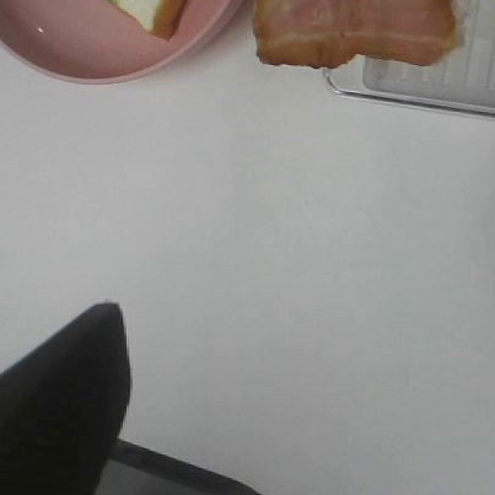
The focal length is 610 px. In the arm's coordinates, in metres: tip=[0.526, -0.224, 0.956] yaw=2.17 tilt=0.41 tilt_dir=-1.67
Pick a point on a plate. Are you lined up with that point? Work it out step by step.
Plate: at (60, 28)
Where the gripper would land: (431, 197)
Offset right in the image: about -0.225 m
Offset up in the image: about 0.092 m
Image right, in the arm's axes = (cos(yaw), sin(yaw)) = (cos(2.17), sin(2.17)) = (-0.564, 0.826)
Image up, in the arm's axes = (-sin(yaw), cos(yaw)) = (-0.826, -0.564)
Move = offset right * image right + offset up * image up = -0.225 * (-0.564, 0.826) + 0.092 * (-0.826, -0.564) = (0.051, -0.238) m
New position = tip + move = (0.526, -0.224) + (0.051, -0.238) = (0.577, -0.462) m
Length of the move = sqrt(0.051^2 + (-0.238)^2) = 0.243 m
Lined up (within 0.02 m)? 0.243 >= 0.02, so no
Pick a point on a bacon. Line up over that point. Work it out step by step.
Bacon: at (322, 15)
Where the gripper would land: (431, 197)
Offset right in the image: about -0.042 m
Offset up in the image: about 0.084 m
Image right, in the arm's axes = (cos(yaw), sin(yaw)) = (cos(2.17), sin(2.17)) = (-0.564, 0.826)
Image up, in the arm's axes = (-sin(yaw), cos(yaw)) = (-0.826, -0.564)
Move = offset right * image right + offset up * image up = -0.042 * (-0.564, 0.826) + 0.084 * (-0.826, -0.564) = (-0.046, -0.082) m
New position = tip + move = (0.526, -0.224) + (-0.046, -0.082) = (0.480, -0.306) m
Length of the move = sqrt((-0.046)^2 + (-0.082)^2) = 0.094 m
Lined up before moving (within 0.02 m)? 0.094 >= 0.02, so no
